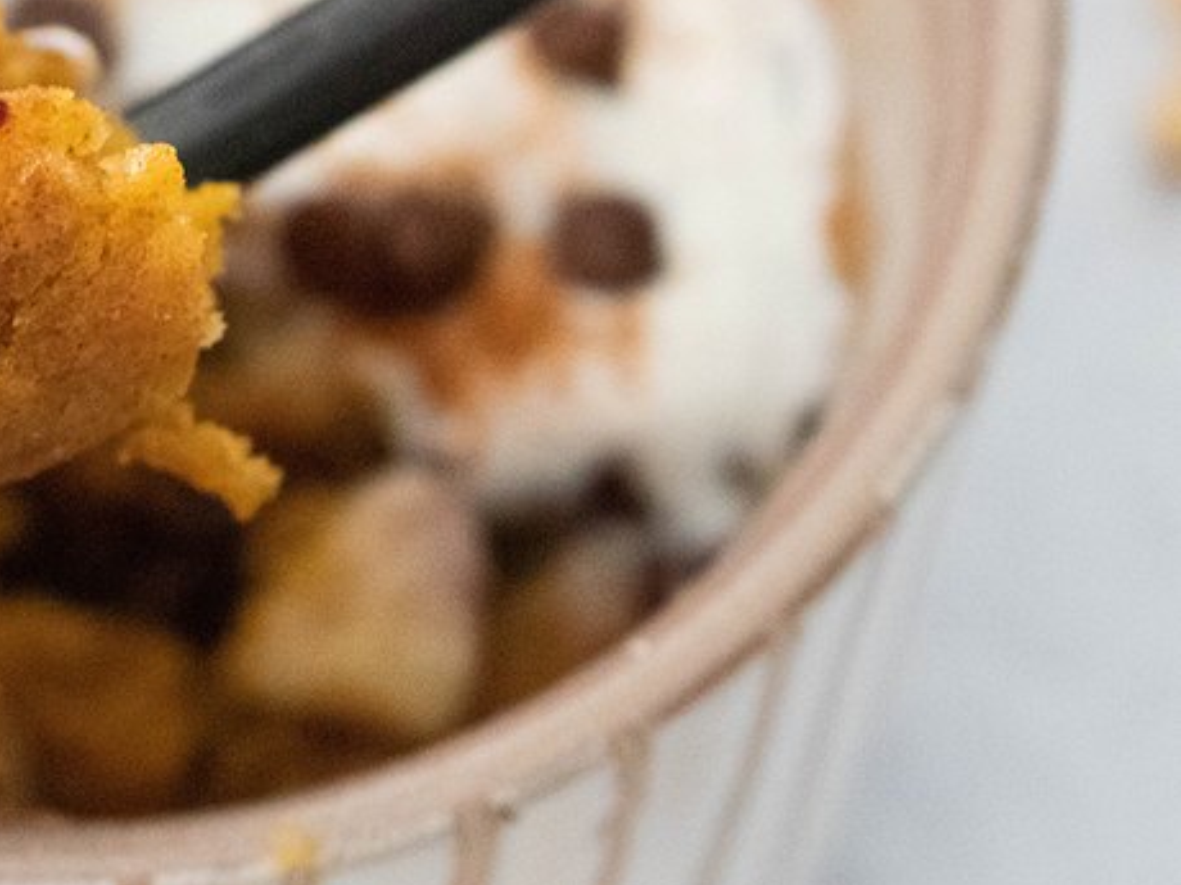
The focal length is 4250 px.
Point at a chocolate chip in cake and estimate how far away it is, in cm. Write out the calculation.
Location: (388, 247)
Opposite edges: (286, 252), (491, 242)
Apparent size = sqrt((491 - 286)^2 + (252 - 242)^2) = 205 px
True size: about 1.0 cm
Distance = focal length * true size / apparent size = 4250 * 1.0 / 205 = 20.7 cm
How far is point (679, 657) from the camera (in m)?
0.167
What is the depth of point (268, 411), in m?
0.201
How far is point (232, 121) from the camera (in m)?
0.163
